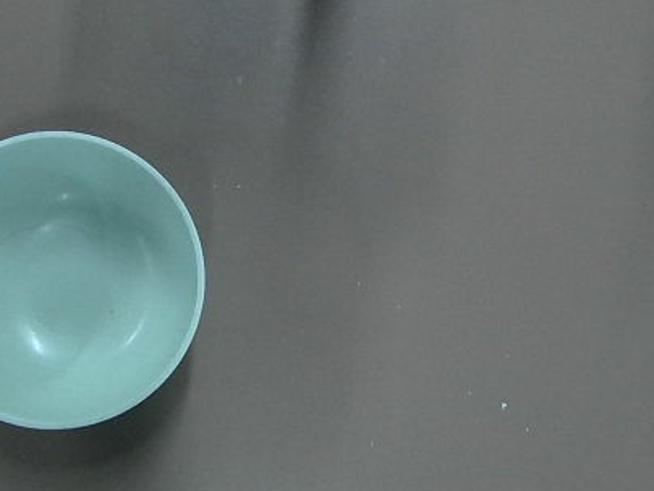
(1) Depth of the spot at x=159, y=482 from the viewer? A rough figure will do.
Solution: 15 inches
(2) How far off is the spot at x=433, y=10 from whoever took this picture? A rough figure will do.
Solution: 17 inches
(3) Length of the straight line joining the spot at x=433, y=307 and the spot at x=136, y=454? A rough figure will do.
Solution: 7 inches
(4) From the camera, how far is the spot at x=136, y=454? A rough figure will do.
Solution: 15 inches
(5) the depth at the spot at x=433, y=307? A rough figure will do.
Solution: 16 inches
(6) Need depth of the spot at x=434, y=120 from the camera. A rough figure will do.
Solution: 17 inches
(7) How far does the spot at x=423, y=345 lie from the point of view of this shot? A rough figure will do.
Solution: 16 inches
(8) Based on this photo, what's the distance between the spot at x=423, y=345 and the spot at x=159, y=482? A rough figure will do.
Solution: 6 inches
